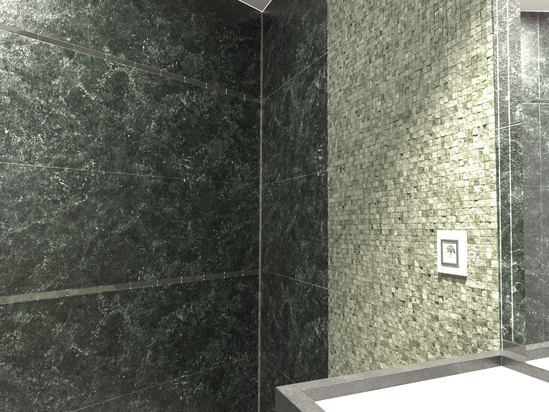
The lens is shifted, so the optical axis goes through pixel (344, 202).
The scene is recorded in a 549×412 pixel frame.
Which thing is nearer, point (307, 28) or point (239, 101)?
point (307, 28)

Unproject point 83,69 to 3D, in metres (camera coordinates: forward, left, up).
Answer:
(2.20, 1.22, 0.62)

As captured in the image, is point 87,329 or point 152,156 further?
point 152,156

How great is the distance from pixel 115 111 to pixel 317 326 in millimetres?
1451

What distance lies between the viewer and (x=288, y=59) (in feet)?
8.83

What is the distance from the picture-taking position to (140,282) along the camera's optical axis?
2402 mm

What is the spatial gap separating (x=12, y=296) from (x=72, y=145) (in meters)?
0.70

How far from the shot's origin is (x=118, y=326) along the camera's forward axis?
90.5 inches

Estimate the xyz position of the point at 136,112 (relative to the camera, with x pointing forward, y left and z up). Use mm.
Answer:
(2407, 1070, 463)

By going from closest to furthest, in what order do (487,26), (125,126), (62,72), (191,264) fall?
(487,26) → (62,72) → (125,126) → (191,264)

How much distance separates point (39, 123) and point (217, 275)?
1229mm

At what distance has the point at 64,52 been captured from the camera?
213 centimetres

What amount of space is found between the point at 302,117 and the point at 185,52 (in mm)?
809

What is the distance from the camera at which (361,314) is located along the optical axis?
187cm

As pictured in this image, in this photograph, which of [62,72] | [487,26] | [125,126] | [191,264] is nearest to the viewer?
[487,26]

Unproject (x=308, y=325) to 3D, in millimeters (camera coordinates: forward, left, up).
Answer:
(2356, 186, -618)

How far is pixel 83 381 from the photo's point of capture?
2.16 metres

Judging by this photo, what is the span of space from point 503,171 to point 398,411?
649mm

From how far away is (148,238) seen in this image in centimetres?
244

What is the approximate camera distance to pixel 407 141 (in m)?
1.62

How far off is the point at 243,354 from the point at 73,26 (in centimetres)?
203

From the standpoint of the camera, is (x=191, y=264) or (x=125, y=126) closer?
(x=125, y=126)

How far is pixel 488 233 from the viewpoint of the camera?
1265mm
